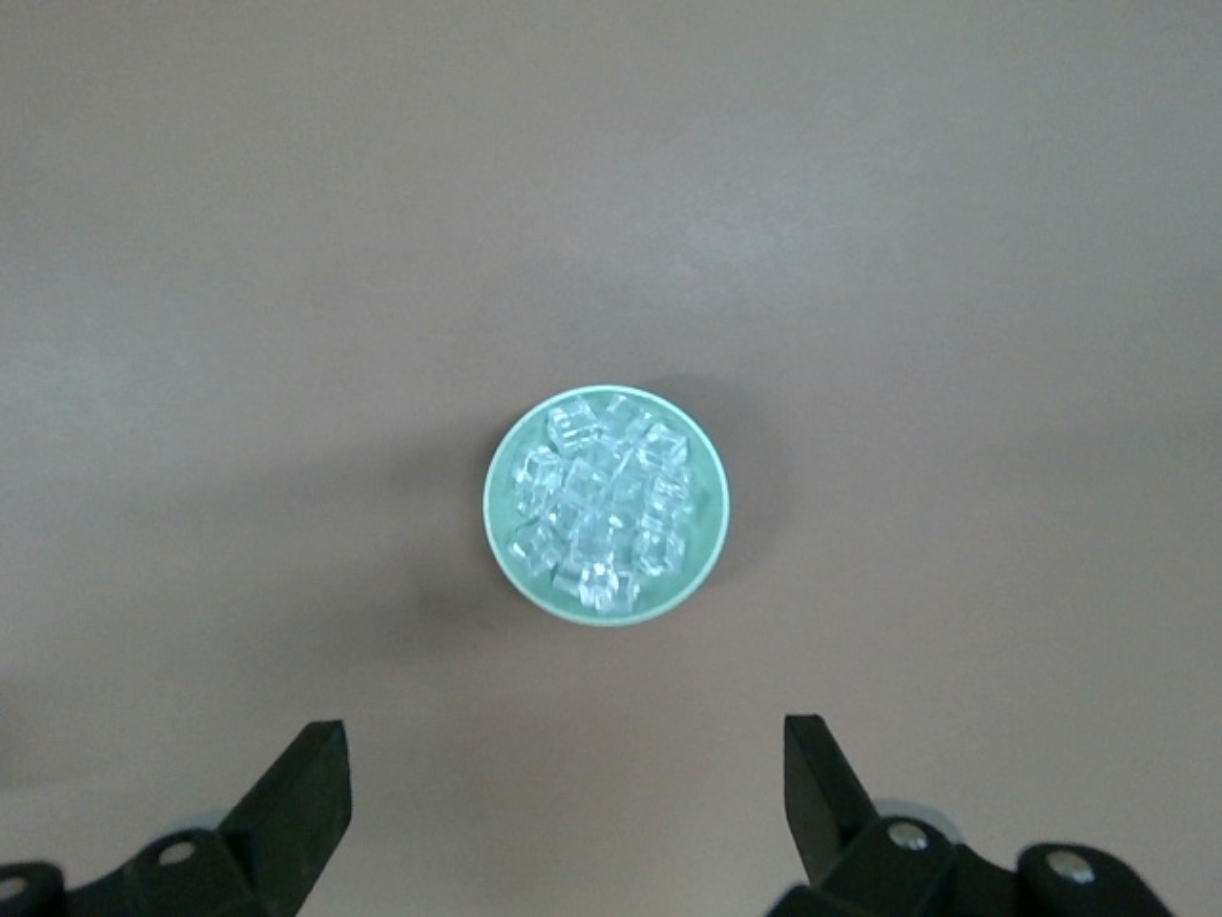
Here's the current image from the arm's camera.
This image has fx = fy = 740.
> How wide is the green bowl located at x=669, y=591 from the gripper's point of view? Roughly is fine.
Maybe 13cm.
